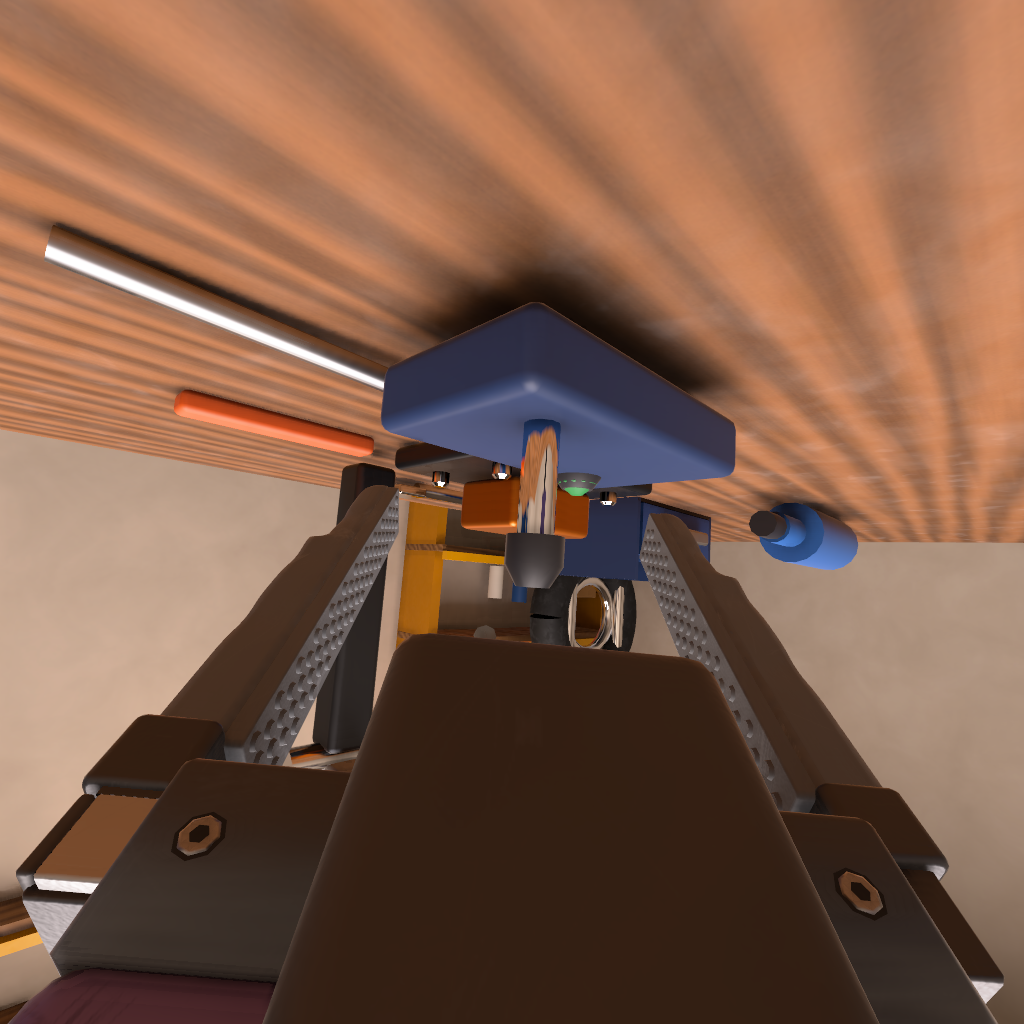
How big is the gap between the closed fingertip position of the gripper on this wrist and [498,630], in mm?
3245

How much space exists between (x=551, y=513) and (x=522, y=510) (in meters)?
0.01

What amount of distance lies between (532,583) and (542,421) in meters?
0.07

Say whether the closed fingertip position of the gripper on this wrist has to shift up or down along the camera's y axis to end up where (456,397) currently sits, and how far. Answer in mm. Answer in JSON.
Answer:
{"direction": "up", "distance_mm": 56}

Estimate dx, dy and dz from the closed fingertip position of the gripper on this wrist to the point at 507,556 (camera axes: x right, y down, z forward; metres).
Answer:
(-0.005, 0.017, 0.065)

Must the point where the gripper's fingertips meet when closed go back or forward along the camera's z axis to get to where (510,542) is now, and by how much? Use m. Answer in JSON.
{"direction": "forward", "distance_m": 0.064}

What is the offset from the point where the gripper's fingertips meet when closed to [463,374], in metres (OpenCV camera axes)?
(-0.025, -0.066, 0.062)

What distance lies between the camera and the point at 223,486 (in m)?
2.35

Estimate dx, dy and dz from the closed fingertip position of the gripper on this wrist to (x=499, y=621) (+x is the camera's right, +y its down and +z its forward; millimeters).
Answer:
(-89, 749, 3349)

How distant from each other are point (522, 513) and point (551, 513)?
1.3 cm

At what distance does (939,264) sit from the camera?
0.21 meters

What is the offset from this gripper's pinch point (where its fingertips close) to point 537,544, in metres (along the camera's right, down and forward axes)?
(0.008, 0.011, 0.058)

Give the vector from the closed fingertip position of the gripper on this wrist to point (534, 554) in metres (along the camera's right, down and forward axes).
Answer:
(0.007, 0.015, 0.058)

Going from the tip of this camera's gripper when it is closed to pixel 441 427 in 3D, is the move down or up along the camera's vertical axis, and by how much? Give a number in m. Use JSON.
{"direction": "up", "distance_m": 0.047}

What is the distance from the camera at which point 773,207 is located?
0.598 feet

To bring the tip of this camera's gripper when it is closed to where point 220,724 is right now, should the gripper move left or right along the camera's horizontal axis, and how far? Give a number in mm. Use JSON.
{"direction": "left", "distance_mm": 45}

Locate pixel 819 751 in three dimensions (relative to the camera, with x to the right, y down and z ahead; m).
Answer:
(0.049, 0.038, 0.081)

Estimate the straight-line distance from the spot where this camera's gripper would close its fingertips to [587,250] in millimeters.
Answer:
124

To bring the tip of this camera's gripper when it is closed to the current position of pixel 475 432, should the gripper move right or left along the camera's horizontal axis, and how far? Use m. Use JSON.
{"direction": "left", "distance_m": 0.023}

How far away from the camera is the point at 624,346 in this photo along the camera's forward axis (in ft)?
0.98
